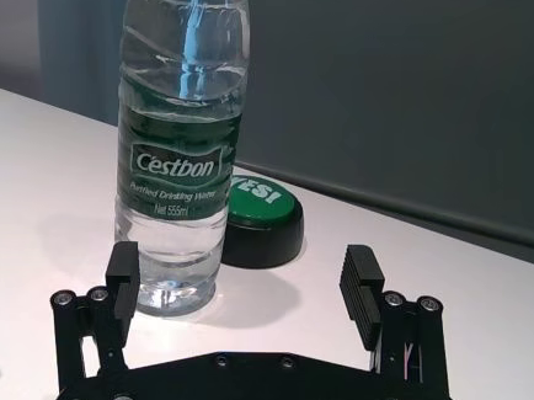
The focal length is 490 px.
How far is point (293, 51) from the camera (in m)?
0.729
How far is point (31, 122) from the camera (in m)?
0.493
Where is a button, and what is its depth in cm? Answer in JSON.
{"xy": [261, 218], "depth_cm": 30.9}
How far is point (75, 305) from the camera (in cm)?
14.2
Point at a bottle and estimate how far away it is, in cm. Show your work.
Position in the image: (182, 107)
Edges: (120, 102), (243, 109)
Size in the image = sqrt((243 - 120)^2 + (109 - 102)^2) = 123 px
Actual size: about 5.5 cm
Depth = focal length * actual size / size in the image = 490 * 5.5 / 123 = 21.9 cm
